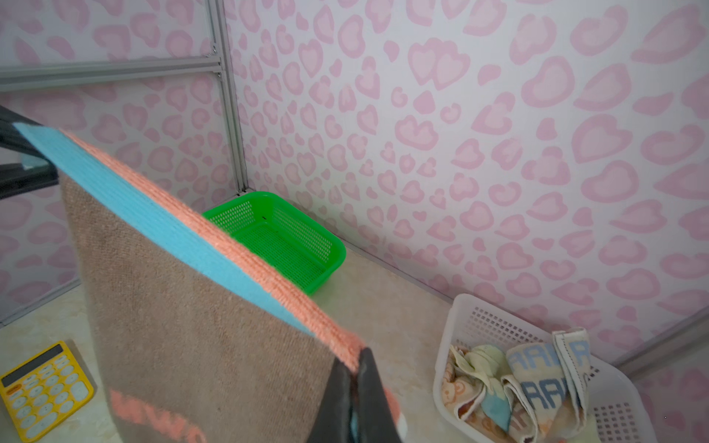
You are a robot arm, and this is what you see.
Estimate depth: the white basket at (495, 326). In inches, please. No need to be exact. 22in.
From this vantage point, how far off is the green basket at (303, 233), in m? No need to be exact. 0.72m.
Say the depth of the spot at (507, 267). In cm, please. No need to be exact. 59cm.
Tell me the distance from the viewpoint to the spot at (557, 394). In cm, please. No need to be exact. 46cm.
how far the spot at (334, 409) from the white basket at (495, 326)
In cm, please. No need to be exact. 63cm.
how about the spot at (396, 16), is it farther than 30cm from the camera Yes.
